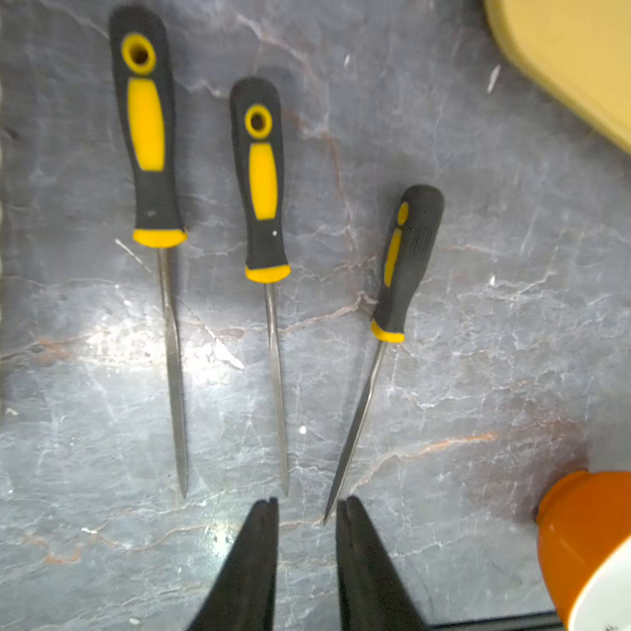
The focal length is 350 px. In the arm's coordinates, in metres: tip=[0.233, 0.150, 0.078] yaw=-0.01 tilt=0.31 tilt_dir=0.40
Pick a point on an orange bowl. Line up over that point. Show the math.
Orange bowl: pixel (630, 531)
Going straight down, the gripper lands at: (264, 378)
Error right in the picture ≈ 0.196 m
Error up in the picture ≈ -0.092 m
Picture right, in the arm's axes = (cos(yaw), sin(yaw)) = (cos(-0.01), sin(-0.01)) = (1.000, -0.010)
Picture up, in the arm's axes = (-sin(yaw), cos(yaw)) = (0.010, 1.000)
Move = error right * picture right + error up * picture up = 0.196 * (1.000, -0.010) + (-0.092) * (0.010, 1.000) = (0.195, -0.094) m
New position = tip + move = (0.233, 0.150) + (0.195, -0.094) = (0.428, 0.056) m
Distance to move = sqrt(0.195^2 + (-0.094)^2) = 0.216 m
Lined up before the move (within 0.02 m)? 0.216 >= 0.02, so no
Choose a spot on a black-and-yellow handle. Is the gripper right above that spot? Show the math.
Black-and-yellow handle: pixel (140, 51)
Going straight down, the gripper lands at: (264, 378)
Error right in the picture ≈ -0.034 m
Error up in the picture ≈ 0.112 m
Picture right, in the arm's axes = (cos(yaw), sin(yaw)) = (cos(-0.01), sin(-0.01)) = (1.000, -0.010)
Picture up, in the arm's axes = (-sin(yaw), cos(yaw)) = (0.010, 1.000)
Move = error right * picture right + error up * picture up = -0.034 * (1.000, -0.010) + 0.112 * (0.010, 1.000) = (-0.033, 0.112) m
New position = tip + move = (0.233, 0.150) + (-0.033, 0.112) = (0.200, 0.262) m
Distance to move = sqrt((-0.033)^2 + 0.112^2) = 0.117 m
Lined up (within 0.02 m)? 0.117 >= 0.02, so no
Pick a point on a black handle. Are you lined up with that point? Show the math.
Black handle: pixel (255, 108)
Going straight down, the gripper lands at: (264, 378)
Error right in the picture ≈ -0.003 m
Error up in the picture ≈ 0.099 m
Picture right, in the arm's axes = (cos(yaw), sin(yaw)) = (cos(-0.01), sin(-0.01)) = (1.000, -0.010)
Picture up, in the arm's axes = (-sin(yaw), cos(yaw)) = (0.010, 1.000)
Move = error right * picture right + error up * picture up = -0.003 * (1.000, -0.010) + 0.099 * (0.010, 1.000) = (-0.002, 0.099) m
New position = tip + move = (0.233, 0.150) + (-0.002, 0.099) = (0.231, 0.249) m
Distance to move = sqrt((-0.002)^2 + 0.099^2) = 0.099 m
Lined up (within 0.02 m)? 0.099 >= 0.02, so no
